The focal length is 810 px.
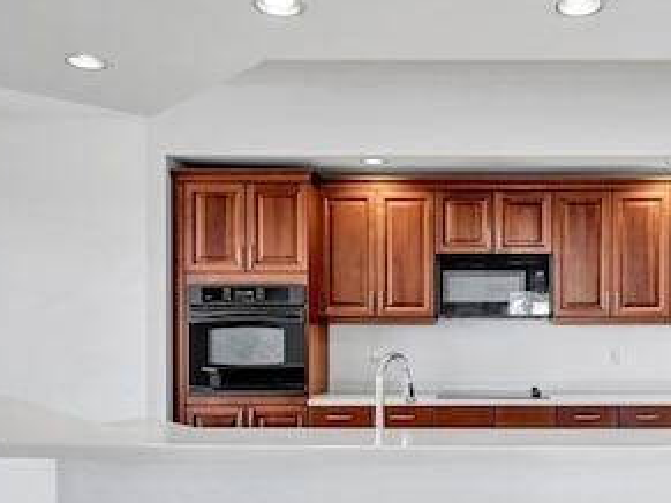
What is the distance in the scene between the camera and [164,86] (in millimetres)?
3615

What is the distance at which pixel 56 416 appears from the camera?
9.80 feet

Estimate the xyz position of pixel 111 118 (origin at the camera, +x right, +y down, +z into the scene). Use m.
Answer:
(-1.37, -0.81, 5.64)

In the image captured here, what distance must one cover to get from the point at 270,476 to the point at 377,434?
0.32 meters

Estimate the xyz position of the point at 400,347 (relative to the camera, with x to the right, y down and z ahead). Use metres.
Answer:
(0.45, 0.66, 5.55)

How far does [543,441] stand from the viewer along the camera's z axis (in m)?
2.19

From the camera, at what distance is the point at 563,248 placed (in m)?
5.02

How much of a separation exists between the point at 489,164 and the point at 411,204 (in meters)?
0.57

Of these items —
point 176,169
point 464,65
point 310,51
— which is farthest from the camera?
point 176,169

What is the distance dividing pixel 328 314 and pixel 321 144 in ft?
3.53

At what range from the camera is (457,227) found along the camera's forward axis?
5129 mm

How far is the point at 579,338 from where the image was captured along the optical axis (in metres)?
5.34

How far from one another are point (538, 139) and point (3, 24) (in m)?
2.75

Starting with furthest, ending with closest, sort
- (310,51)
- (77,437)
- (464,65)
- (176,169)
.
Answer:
(176,169) > (464,65) > (310,51) > (77,437)

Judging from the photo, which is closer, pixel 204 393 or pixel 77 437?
pixel 77 437

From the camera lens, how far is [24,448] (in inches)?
91.0

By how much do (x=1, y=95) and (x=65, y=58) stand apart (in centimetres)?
215

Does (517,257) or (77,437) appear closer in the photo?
(77,437)

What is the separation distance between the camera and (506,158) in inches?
187

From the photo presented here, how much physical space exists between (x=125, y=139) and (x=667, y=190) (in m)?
3.47

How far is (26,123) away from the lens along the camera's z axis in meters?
5.77

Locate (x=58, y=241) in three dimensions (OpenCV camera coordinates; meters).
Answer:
(-1.72, -0.04, 5.66)
